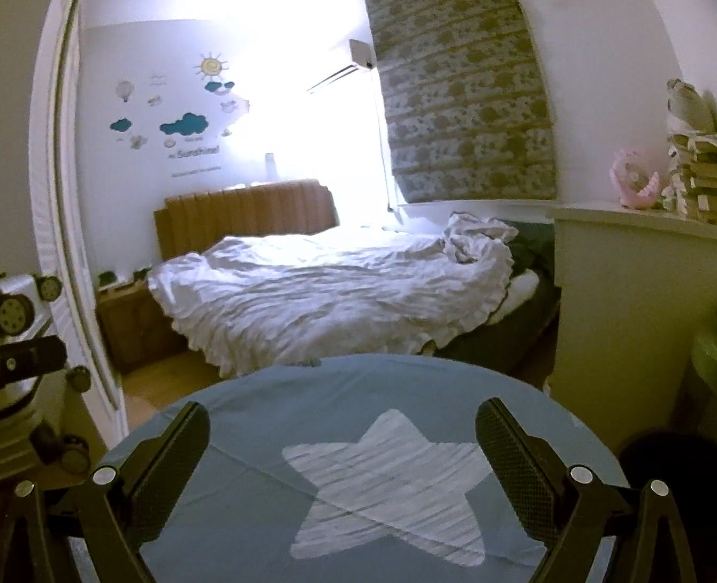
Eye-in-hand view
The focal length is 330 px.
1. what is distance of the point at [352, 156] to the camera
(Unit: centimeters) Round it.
In camera coordinates, the point at [352, 156] has a depth of 273 centimeters.
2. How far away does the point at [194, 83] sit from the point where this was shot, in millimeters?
From the lens, the point at [194, 83] is about 2126 millimeters away.
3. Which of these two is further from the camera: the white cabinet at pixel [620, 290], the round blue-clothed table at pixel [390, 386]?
Of the white cabinet at pixel [620, 290] and the round blue-clothed table at pixel [390, 386], the camera is farther from the white cabinet.
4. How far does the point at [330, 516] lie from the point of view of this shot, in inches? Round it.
The point at [330, 516] is at a depth of 9 inches.
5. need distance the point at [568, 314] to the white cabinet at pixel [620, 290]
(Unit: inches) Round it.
The vector from the point at [568, 314] to the white cabinet at pixel [620, 290] has a length of 6 inches.
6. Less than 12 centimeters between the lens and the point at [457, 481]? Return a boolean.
False
